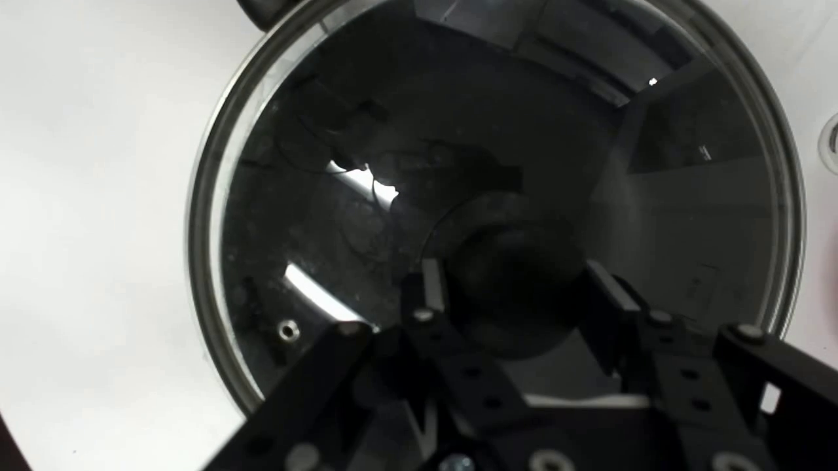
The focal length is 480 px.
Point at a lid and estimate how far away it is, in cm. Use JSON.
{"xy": [539, 135], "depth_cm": 20.7}
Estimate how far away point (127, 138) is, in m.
0.319
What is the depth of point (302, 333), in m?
0.209
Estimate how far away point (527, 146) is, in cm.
20.7
